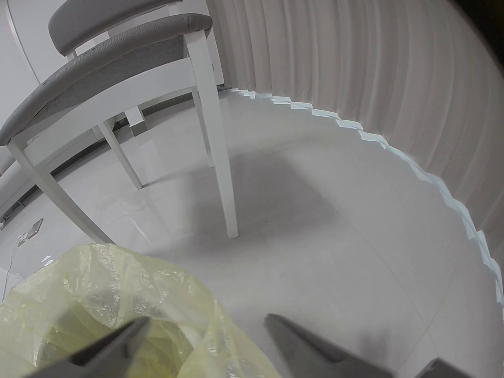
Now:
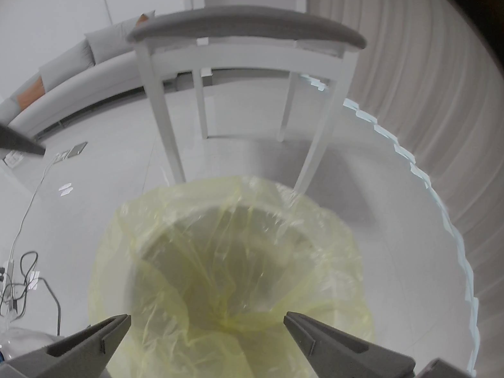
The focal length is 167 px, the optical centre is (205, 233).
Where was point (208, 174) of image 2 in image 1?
[144, 227]
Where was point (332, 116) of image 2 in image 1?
[213, 126]
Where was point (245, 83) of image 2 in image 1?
[178, 118]
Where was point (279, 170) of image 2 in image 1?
[214, 198]
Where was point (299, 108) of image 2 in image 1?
[230, 125]
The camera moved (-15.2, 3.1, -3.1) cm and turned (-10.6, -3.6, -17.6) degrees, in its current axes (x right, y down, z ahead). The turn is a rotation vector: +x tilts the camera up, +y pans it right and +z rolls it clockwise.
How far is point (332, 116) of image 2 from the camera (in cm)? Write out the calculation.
Same point in image 1: (213, 126)
Lens distortion: too large to triangulate
Depth ≈ 21.7 cm
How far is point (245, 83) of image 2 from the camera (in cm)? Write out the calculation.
Same point in image 1: (178, 118)
Lens distortion: too large to triangulate
Depth ≈ 110.5 cm
